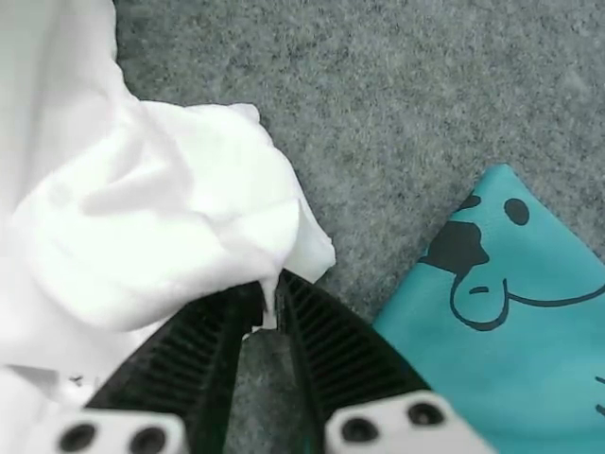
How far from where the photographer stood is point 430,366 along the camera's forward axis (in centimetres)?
15.1

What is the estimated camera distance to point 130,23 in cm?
14.5

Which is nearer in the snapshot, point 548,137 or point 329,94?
point 329,94

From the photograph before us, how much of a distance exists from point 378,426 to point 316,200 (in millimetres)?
98

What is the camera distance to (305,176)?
0.16 m

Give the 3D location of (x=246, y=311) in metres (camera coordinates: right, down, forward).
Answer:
(-0.014, 0.025, 0.117)

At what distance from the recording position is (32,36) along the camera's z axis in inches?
5.06

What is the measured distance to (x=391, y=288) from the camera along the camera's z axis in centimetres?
16.7

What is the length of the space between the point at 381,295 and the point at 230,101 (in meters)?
0.09

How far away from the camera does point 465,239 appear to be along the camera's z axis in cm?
15.9

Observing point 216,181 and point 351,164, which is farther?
point 351,164

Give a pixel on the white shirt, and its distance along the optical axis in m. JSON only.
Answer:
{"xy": [160, 227], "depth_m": 0.116}

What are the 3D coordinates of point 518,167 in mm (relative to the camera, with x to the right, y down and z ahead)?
(98, -24, 190)

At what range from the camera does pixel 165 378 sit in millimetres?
86

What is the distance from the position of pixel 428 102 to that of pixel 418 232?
2.14 inches

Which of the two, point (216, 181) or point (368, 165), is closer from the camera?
point (216, 181)

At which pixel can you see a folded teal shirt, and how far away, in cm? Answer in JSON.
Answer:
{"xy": [515, 311], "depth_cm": 16.2}

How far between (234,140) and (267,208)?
24 millimetres

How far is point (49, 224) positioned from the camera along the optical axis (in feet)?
0.37
